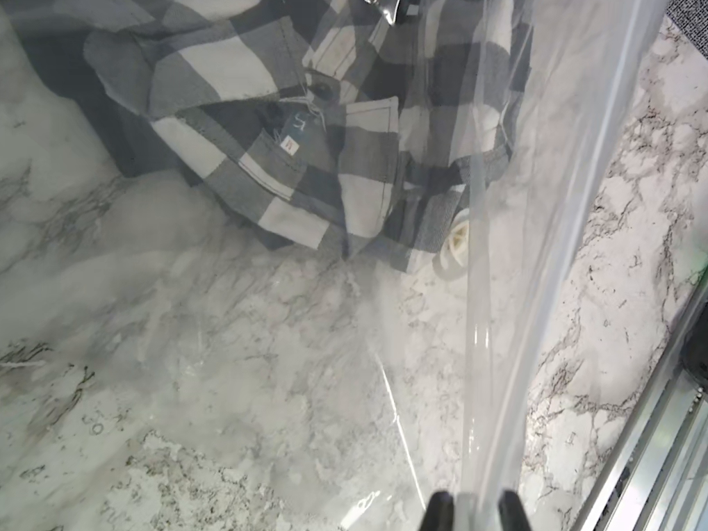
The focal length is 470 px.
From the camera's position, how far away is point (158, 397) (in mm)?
312

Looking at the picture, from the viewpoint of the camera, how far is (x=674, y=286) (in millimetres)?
385

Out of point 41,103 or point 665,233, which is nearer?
point 41,103

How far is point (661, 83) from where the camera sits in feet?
1.454

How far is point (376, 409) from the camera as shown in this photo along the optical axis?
12.85 inches

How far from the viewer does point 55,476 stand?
29.8cm

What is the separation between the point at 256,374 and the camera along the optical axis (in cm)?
32.2

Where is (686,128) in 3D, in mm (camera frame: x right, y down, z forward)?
(359, -140, 434)

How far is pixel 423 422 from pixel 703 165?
1.291 ft

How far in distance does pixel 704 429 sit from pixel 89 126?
519 mm

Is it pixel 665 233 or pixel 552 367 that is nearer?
pixel 552 367

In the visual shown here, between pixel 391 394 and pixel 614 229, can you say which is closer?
pixel 391 394

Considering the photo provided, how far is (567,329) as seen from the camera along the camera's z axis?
1.181 feet

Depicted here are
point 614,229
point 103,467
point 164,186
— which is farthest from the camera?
point 614,229

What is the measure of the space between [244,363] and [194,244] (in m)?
0.080

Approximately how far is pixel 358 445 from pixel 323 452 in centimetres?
2.2

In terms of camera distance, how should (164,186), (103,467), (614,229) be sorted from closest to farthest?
(103,467)
(164,186)
(614,229)

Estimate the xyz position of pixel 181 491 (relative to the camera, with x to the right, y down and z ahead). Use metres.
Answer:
(-0.093, 0.121, 0.302)

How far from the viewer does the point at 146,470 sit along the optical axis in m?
0.303

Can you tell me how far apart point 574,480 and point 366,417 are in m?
0.168

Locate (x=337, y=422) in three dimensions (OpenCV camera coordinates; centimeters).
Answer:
(-0.7, 9.6, 32.1)

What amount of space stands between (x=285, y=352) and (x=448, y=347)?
11.4 centimetres

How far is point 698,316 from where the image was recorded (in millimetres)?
379
